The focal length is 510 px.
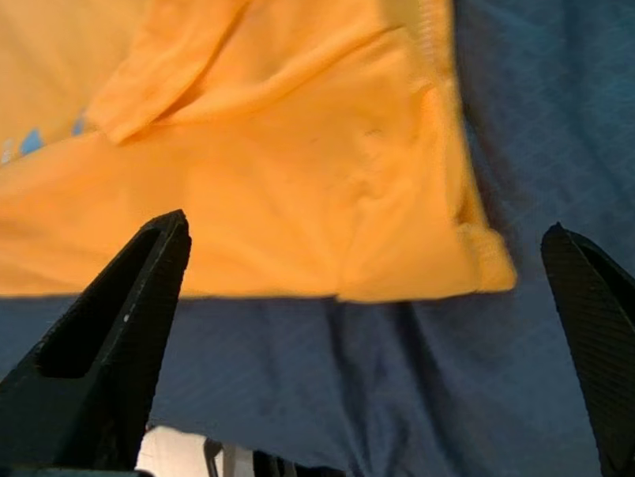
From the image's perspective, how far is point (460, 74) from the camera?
207 mm

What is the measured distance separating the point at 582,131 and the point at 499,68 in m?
0.04

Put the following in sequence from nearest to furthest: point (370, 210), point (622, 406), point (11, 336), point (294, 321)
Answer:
1. point (622, 406)
2. point (370, 210)
3. point (294, 321)
4. point (11, 336)

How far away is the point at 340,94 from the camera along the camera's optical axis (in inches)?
8.48

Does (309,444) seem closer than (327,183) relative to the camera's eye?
No

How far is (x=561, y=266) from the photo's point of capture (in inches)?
4.67

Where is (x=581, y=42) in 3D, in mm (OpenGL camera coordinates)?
(94, 70, -180)

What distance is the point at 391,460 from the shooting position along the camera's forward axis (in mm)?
275

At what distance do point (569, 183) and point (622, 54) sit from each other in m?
0.05

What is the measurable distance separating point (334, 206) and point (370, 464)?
0.493 feet

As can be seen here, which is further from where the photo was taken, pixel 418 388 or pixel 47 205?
pixel 47 205

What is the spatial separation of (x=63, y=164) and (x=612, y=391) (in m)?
0.35

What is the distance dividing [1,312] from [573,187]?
454 millimetres

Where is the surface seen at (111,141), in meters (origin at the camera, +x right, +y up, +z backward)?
(-0.122, 0.057, -0.301)

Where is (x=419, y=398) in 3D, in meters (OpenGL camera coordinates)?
(0.047, -0.074, -0.233)

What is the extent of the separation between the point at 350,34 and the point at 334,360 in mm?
155

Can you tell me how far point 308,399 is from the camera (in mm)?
278

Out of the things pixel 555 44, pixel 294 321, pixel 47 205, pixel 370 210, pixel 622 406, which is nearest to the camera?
pixel 622 406

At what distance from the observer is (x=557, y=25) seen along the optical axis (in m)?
0.18

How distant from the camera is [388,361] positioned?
23.7 cm

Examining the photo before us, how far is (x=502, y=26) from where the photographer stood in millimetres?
191

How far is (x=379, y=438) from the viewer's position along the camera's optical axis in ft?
0.89

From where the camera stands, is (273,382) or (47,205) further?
(47,205)
